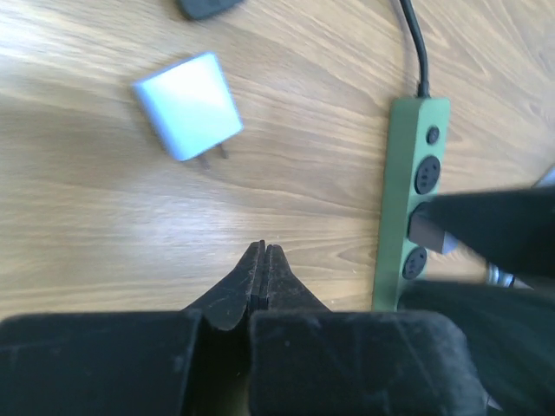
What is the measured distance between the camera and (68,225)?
175 mm

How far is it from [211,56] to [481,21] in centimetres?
31.0

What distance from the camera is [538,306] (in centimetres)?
10.6

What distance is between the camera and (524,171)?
50.4 centimetres

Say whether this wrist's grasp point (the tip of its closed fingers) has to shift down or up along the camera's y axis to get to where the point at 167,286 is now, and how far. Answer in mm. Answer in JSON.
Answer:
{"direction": "down", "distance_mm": 31}

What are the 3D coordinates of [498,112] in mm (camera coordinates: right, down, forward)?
(264, -122, 407)

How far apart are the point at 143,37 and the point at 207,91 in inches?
1.69

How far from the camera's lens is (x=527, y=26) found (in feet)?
1.275

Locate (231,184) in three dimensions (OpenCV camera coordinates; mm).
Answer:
(-32, -19, 224)

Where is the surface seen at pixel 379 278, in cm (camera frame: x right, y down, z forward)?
(10.2, 6.7, 34.7)

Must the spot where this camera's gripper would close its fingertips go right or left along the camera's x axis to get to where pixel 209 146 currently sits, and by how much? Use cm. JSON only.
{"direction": "left", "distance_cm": 3.1}

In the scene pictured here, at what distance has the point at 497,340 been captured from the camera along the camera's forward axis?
0.374 ft

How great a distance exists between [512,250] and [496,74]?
28.7 centimetres

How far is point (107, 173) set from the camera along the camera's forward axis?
0.587ft

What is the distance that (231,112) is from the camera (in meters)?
0.180

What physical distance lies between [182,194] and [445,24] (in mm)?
280

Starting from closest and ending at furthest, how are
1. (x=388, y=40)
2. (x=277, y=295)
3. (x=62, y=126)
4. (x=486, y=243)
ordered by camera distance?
(x=277, y=295) < (x=62, y=126) < (x=486, y=243) < (x=388, y=40)

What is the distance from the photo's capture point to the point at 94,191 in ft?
0.584

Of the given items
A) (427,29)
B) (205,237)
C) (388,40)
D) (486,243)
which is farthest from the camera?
(427,29)

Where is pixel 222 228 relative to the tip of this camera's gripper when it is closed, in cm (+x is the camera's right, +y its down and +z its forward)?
(-3.3, -0.6, 8.0)

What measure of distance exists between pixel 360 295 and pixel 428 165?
0.470 ft

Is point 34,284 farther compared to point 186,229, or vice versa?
point 186,229

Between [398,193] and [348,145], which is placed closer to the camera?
[348,145]

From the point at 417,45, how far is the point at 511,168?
302 millimetres

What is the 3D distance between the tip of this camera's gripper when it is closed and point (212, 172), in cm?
8.5

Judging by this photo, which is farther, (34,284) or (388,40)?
(388,40)

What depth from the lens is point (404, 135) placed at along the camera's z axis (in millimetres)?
287
